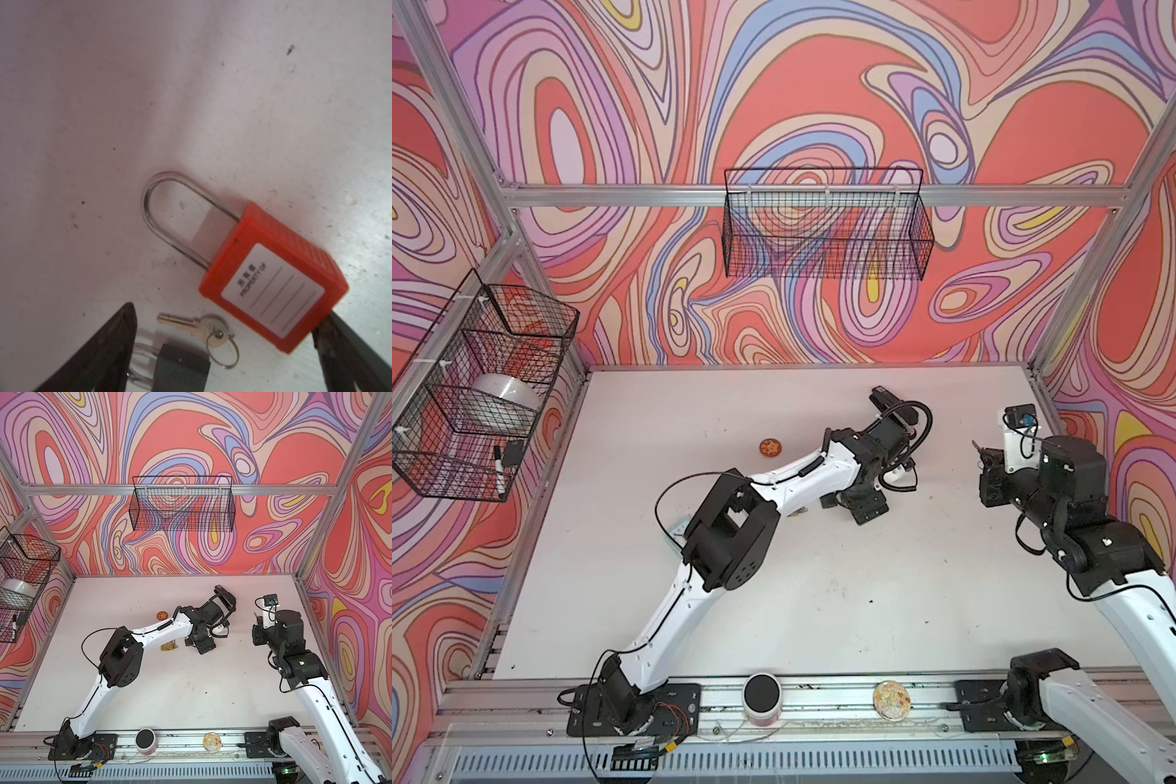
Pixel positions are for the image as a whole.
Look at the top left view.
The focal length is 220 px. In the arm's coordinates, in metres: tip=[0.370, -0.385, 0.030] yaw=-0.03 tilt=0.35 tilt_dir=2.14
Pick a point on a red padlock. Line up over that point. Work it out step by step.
Red padlock: pixel (273, 277)
Spot straight below the gripper: (228, 294)
Offset right in the image ≈ 0.021 m
Offset up in the image ≈ 0.023 m
Image right, in the arm's axes = (cos(yaw), sin(yaw)) = (cos(-0.03), sin(-0.03)) = (1.000, -0.030)
Image up, in the arm's axes = (-sin(yaw), cos(yaw)) = (0.030, 1.000)
Move = offset right × image right + offset up × image up = 0.021 × (1.000, -0.030) + 0.023 × (0.030, 1.000) = (0.022, 0.022) m
New position = tip + move = (0.370, -0.385) + (0.022, 0.022) = (0.392, -0.363) m
Distance to move = √(0.022² + 0.022²) = 0.031 m
Lined up before moving (within 0.02 m)? 0.031 ≥ 0.02, so no
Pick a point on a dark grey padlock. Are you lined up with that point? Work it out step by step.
Dark grey padlock: pixel (180, 368)
Spot straight below the gripper: (228, 294)
Offset right in the image ≈ -0.024 m
Offset up in the image ≈ -0.038 m
Image right, in the arm's axes = (cos(yaw), sin(yaw)) = (cos(-0.03), sin(-0.03)) = (1.000, -0.030)
Image up, in the arm's axes = (-sin(yaw), cos(yaw)) = (0.030, 1.000)
Move = offset right × image right + offset up × image up = -0.024 × (1.000, -0.030) + (-0.038) × (0.030, 1.000) = (-0.025, -0.037) m
New position = tip + move = (0.370, -0.385) + (-0.025, -0.037) = (0.345, -0.422) m
Distance to move = √((-0.025)² + (-0.037)²) = 0.045 m
Lined up (within 0.02 m)? 0.045 ≥ 0.02, so no
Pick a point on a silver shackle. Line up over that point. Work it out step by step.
Silver shackle: pixel (159, 210)
Spot straight below the gripper: (228, 294)
Offset right in the image ≈ -0.033 m
Offset up in the image ≈ 0.040 m
Image right, in the arm's axes = (cos(yaw), sin(yaw)) = (cos(-0.03), sin(-0.03)) = (1.000, -0.030)
Image up, in the arm's axes = (-sin(yaw), cos(yaw)) = (0.030, 1.000)
Move = offset right × image right + offset up × image up = -0.033 × (1.000, -0.030) + 0.040 × (0.030, 1.000) = (-0.032, 0.041) m
New position = tip + move = (0.370, -0.385) + (-0.032, 0.041) = (0.338, -0.344) m
Distance to move = √((-0.032)² + 0.041²) = 0.052 m
Lined up before moving (within 0.02 m)? 0.052 ≥ 0.02, so no
